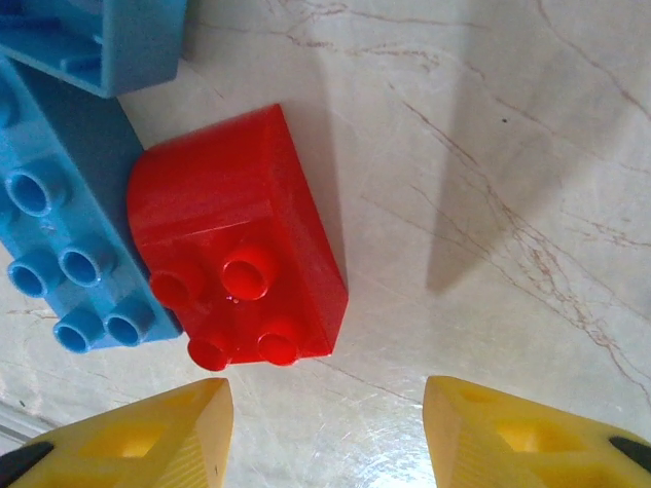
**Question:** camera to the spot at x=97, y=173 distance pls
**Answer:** 7.6 cm

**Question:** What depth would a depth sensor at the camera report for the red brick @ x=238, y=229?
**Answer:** 7.2 cm

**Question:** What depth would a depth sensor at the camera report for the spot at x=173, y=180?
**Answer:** 7.7 cm

